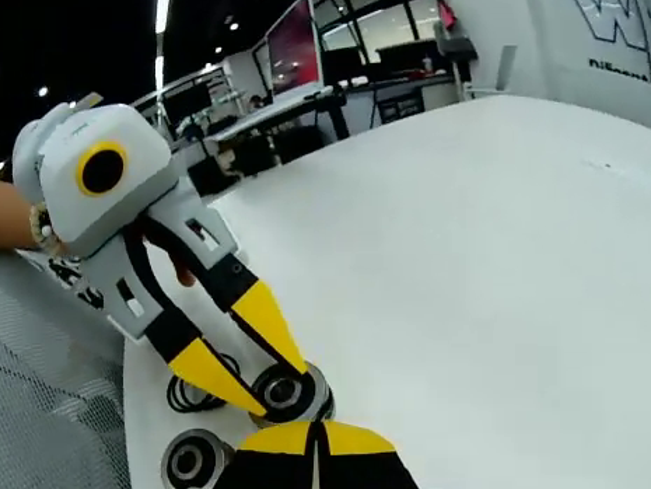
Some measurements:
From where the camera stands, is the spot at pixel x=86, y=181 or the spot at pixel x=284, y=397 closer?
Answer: the spot at pixel x=86, y=181
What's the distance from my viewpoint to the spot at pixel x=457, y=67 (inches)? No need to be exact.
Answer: 68 inches
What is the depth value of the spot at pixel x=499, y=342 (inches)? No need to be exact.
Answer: 5 inches
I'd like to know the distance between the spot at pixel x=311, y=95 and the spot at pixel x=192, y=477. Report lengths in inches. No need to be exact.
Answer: 24 inches
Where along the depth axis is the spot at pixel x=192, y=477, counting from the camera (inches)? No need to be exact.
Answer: 4 inches
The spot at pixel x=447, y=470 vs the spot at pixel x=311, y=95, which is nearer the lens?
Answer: the spot at pixel x=447, y=470
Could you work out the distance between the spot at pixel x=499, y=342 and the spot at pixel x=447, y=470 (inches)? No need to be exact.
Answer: 3 inches
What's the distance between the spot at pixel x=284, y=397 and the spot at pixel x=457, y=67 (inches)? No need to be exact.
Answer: 91 inches
